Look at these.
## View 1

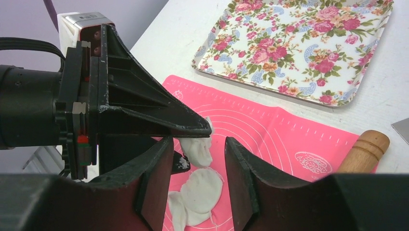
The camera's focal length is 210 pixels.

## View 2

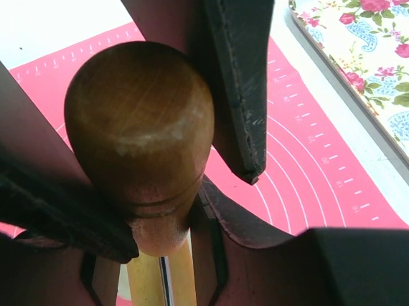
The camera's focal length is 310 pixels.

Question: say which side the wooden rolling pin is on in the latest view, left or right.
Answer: left

